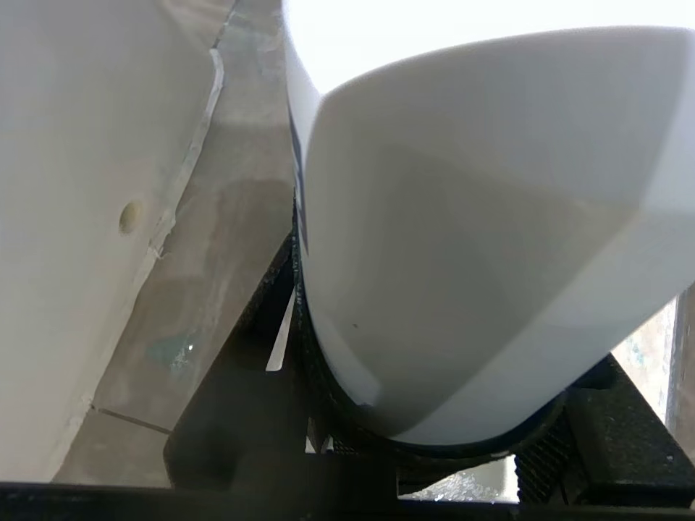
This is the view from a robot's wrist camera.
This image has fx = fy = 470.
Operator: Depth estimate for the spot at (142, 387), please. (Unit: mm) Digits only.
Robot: 244
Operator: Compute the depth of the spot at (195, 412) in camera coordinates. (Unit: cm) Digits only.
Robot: 7.5
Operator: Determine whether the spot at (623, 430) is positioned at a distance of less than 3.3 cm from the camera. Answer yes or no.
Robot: no
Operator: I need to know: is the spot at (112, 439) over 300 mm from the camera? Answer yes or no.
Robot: no
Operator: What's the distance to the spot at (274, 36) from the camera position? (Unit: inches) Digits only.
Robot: 12.2
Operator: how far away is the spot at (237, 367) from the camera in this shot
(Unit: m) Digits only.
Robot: 0.083
